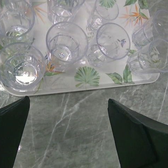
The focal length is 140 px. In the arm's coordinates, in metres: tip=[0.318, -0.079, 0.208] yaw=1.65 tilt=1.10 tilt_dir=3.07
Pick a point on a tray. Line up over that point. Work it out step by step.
Tray: pixel (67, 86)
Spot straight below the gripper: (48, 107)
Gap right in the image: about 0.043 m
Gap up in the image: about 0.053 m
Image right, in the arm's axes = (cos(yaw), sin(yaw)) = (cos(1.65), sin(1.65)) = (-0.079, 0.997)
Image up, in the arm's axes = (-sin(yaw), cos(yaw)) = (-0.997, -0.079)
Move = gap right * image right + gap up * image up = 0.043 * (-0.079, 0.997) + 0.053 * (-0.997, -0.079) = (-0.056, 0.039) m
Goal = tip + move = (0.318, -0.079) + (-0.056, 0.039) = (0.262, -0.040) m
Length of the move = sqrt((-0.056)^2 + 0.039^2) = 0.068 m
Lined up to begin with (within 0.02 m)? 0.068 >= 0.02, so no
